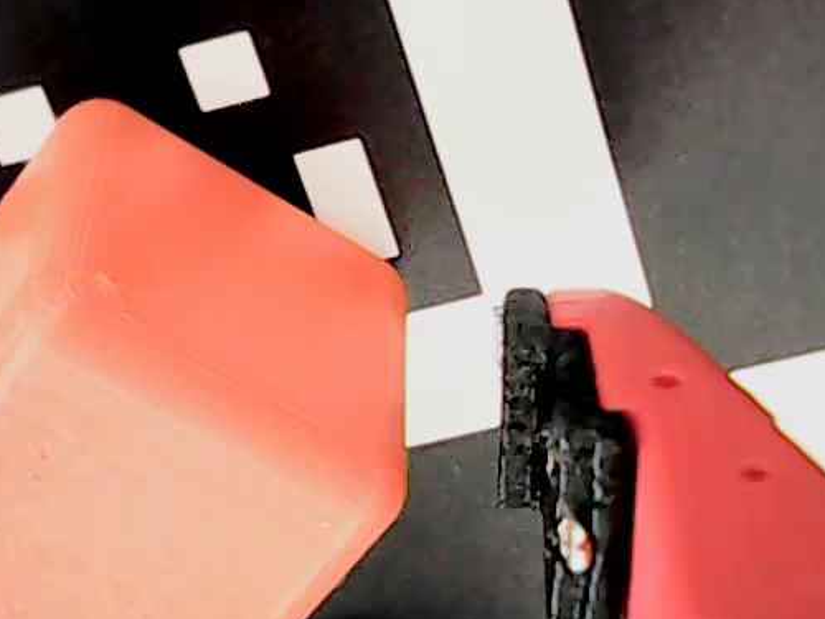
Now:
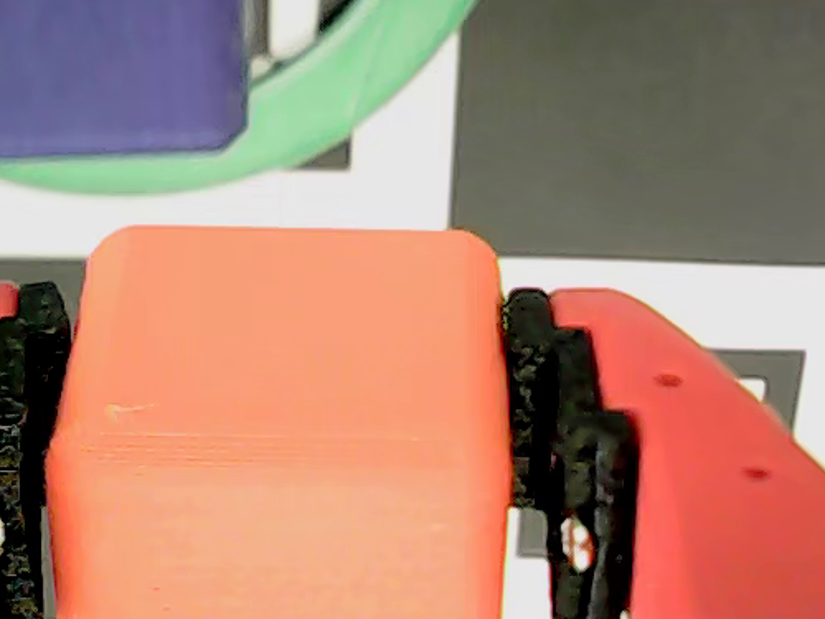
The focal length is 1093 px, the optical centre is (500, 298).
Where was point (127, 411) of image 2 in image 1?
moved
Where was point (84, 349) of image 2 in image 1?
moved
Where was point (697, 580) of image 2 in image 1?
on the gripper
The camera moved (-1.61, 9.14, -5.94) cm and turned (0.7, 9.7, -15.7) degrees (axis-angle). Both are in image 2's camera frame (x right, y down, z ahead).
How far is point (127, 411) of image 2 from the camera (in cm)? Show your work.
Match in image 1: it moved, so can't triangulate
Depth by eye ~ 10.4 cm
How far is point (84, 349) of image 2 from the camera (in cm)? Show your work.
Match in image 1: it moved, so can't triangulate
Depth by eye ~ 11.1 cm
